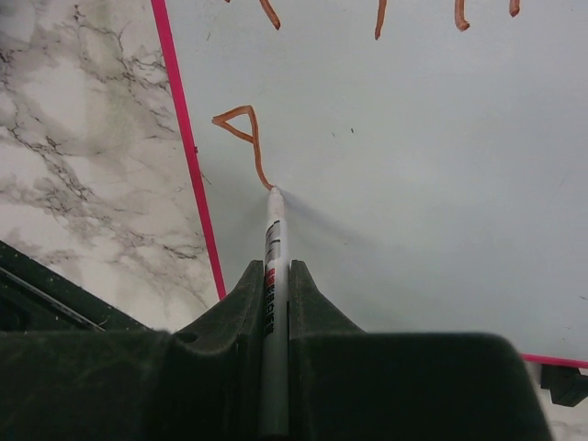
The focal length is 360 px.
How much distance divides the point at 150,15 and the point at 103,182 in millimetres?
149

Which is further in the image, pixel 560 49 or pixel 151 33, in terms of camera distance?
pixel 151 33

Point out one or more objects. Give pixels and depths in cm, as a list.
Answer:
- marker [272,225]: 16.1 cm

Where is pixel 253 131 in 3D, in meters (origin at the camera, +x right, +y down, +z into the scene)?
(-0.021, -0.044, 0.177)

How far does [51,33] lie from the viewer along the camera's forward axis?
0.322 m

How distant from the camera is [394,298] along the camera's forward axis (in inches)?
8.59

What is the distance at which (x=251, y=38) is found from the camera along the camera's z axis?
0.501ft

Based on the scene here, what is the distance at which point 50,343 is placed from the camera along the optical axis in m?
0.035

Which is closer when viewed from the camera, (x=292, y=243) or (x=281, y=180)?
(x=281, y=180)

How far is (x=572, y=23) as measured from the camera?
0.426 feet

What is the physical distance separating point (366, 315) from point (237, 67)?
6.41 inches

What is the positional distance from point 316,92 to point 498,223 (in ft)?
0.364

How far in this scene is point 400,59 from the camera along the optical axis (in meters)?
0.147

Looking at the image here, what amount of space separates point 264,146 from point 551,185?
13.6cm

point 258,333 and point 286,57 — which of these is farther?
point 286,57

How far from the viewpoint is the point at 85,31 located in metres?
0.316

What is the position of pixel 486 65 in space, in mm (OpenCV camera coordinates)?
(76, -62, 142)

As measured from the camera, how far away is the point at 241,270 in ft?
0.750
